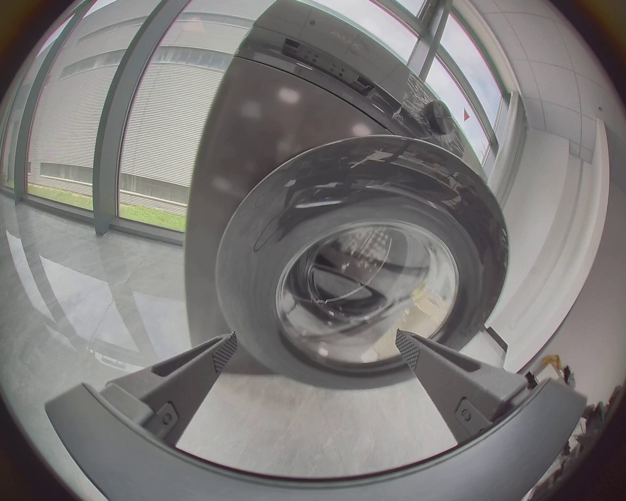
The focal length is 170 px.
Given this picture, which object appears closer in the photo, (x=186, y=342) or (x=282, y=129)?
(x=282, y=129)

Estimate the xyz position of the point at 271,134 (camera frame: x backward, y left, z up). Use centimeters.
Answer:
(-17.2, 4.9, 13.5)

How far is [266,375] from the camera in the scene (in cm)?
48.2

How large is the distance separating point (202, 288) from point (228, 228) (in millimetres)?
136

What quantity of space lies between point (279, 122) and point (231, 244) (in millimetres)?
161

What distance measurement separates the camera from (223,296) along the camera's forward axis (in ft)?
0.768

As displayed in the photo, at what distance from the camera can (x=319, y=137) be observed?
186 millimetres

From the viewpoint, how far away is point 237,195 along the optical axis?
0.199 meters

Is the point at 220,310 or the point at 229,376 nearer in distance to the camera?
the point at 220,310

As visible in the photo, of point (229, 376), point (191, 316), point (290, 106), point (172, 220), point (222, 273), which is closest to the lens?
point (290, 106)

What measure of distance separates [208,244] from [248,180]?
106 millimetres

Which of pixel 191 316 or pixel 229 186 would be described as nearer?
pixel 229 186

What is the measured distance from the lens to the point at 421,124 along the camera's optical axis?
0.190 metres

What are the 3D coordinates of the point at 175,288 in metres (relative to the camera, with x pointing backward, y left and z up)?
(-0.604, 0.599, -0.168)

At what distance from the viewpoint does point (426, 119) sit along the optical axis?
0.613 feet

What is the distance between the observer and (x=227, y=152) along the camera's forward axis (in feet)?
0.555

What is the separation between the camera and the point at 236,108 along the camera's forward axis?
0.477 feet

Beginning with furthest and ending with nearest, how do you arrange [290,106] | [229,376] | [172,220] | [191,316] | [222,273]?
[172,220] > [229,376] > [191,316] > [222,273] > [290,106]

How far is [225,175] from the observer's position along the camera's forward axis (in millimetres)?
182

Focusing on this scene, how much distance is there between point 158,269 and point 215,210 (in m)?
0.763

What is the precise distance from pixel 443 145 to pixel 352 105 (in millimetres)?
180

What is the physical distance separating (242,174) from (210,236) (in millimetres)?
96

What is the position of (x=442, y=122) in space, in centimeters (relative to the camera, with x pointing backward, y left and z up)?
(-19.1, -21.2, 21.0)
